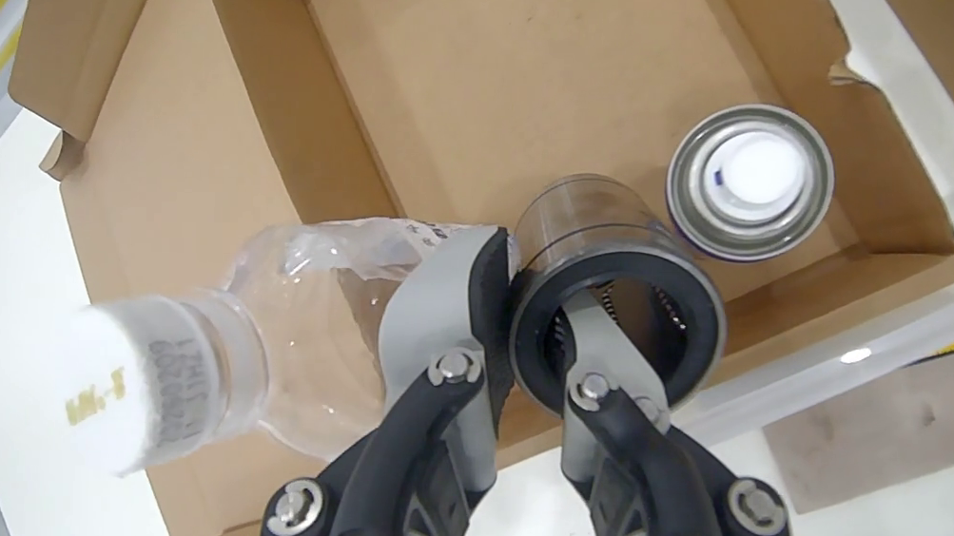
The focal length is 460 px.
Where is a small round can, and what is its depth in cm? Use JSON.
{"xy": [751, 175], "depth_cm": 10.6}
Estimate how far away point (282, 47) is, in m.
0.244
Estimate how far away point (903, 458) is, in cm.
19.6
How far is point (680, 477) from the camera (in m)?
0.075
